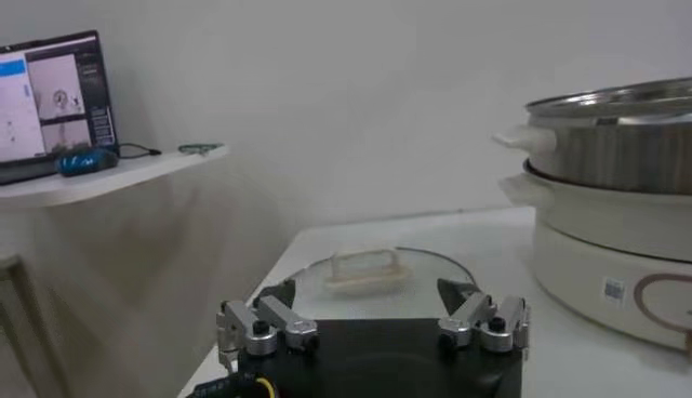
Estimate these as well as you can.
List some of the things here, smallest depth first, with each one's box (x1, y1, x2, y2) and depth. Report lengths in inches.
white electric cooker: [494, 78, 692, 358]; 12.0 in
blue computer mouse: [56, 147, 119, 176]; 19.5 in
glass pot lid: [288, 248, 476, 319]; 19.9 in
green cable: [177, 144, 224, 156]; 23.5 in
laptop: [0, 31, 118, 185]; 28.9 in

